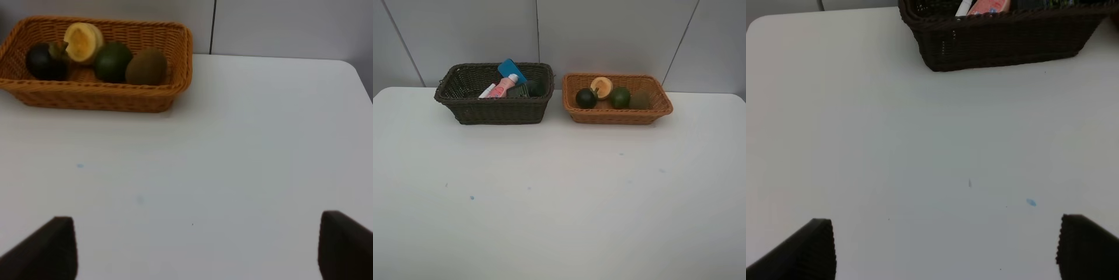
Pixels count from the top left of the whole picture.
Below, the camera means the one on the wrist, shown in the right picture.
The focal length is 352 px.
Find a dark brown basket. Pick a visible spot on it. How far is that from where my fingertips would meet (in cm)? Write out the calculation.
Where the fingertips would meet: at (945, 228), depth ≈ 12.4 cm
Dark brown basket: at (1002, 43), depth ≈ 50.2 cm
Ahead = object depth - fingertip depth = 50.2 - 12.4 = 37.8 cm
Right of the fingertips ≈ 9.0 cm
Down from the fingertips ≈ -16.9 cm
Distance = √(ahead² + right² + down²) = √(37.8² + 9.0² + (-16.9)²) = 42.4 cm
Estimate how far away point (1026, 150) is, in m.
0.465
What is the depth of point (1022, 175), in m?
0.444
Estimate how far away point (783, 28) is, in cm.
63.9
